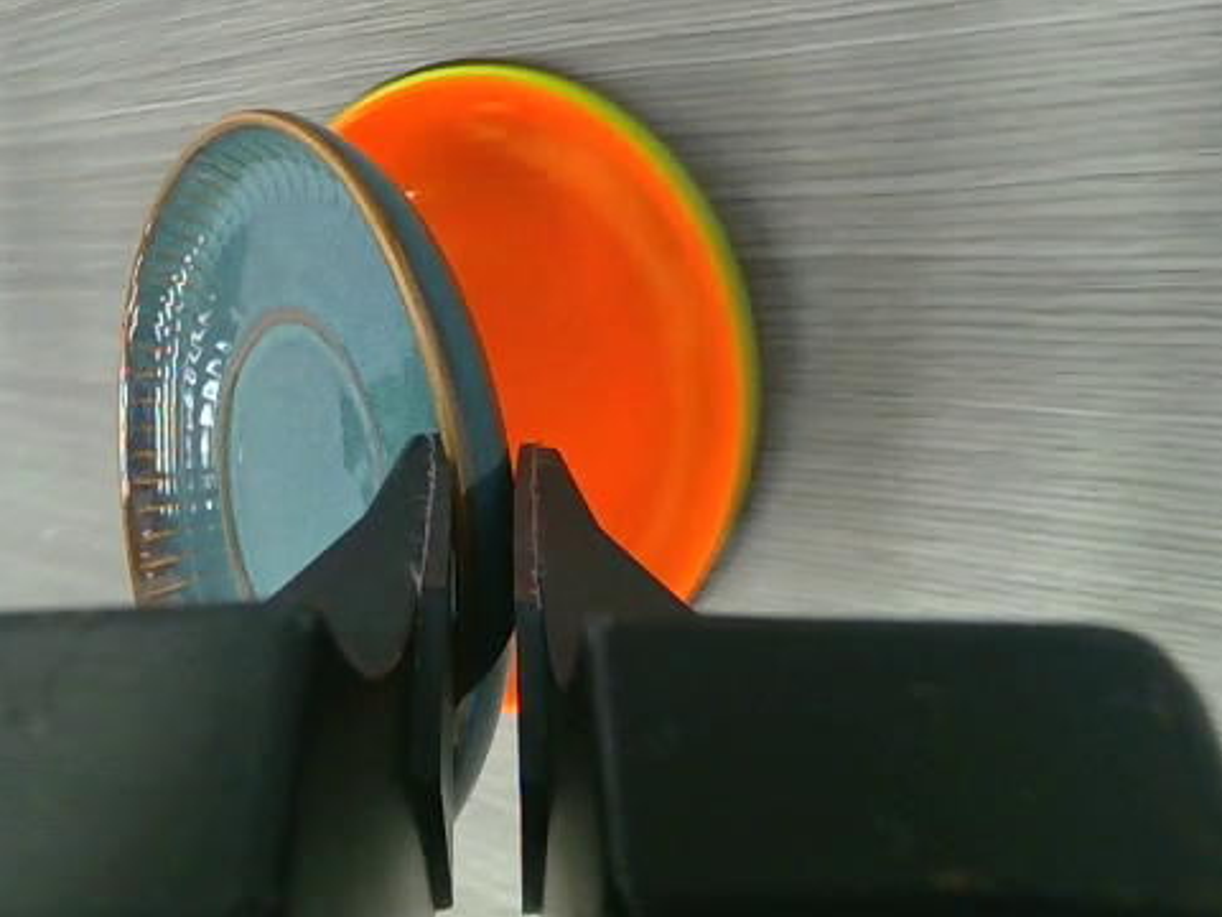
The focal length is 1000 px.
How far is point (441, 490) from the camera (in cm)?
11.9
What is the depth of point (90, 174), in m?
0.351
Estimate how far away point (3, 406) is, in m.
0.389
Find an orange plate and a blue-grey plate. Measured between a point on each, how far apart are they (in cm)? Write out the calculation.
Orange plate: at (589, 255), depth ≈ 22.9 cm
Blue-grey plate: at (299, 340), depth ≈ 18.7 cm
Offset across the image ≈ 6.1 cm
Depth offset = 22.9 - 18.7 = 4.2 cm
Distance = √(offset across the image² + depth offset²) = √(6.1² + 4.2²) = 7.4 cm
